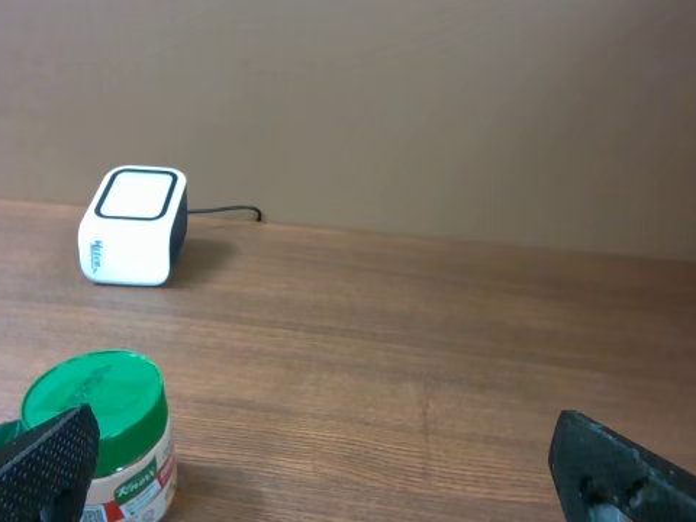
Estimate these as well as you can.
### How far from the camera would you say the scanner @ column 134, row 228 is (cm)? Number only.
44.6

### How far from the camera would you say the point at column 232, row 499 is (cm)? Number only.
27.3

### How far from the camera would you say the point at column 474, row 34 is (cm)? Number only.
52.2

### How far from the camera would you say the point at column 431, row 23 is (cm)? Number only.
51.7

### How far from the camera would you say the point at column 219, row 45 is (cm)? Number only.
53.1

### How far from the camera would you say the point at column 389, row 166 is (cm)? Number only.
59.5

